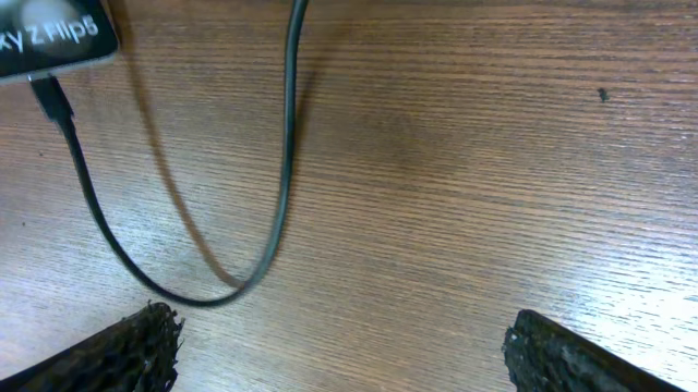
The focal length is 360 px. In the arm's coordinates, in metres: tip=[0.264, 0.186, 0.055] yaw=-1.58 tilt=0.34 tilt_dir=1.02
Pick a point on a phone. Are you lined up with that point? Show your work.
Phone: at (57, 32)
Spot straight below the gripper: (389, 237)
Offset right in the picture: about -0.140 m
Offset up in the picture: about 0.086 m
Picture right, in the arm's axes = (cos(yaw), sin(yaw)) = (cos(-1.58), sin(-1.58)) = (-0.009, -1.000)
Picture up, in the arm's axes = (-sin(yaw), cos(yaw)) = (1.000, -0.009)
Move = offset right * picture right + offset up * picture up = -0.140 * (-0.009, -1.000) + 0.086 * (1.000, -0.009) = (0.087, 0.139) m
New position = tip + move = (0.264, 0.186) + (0.087, 0.139) = (0.351, 0.325) m
Length of the move = sqrt(0.087^2 + 0.139^2) = 0.164 m
Lined up (within 0.02 m)? 0.164 >= 0.02, so no
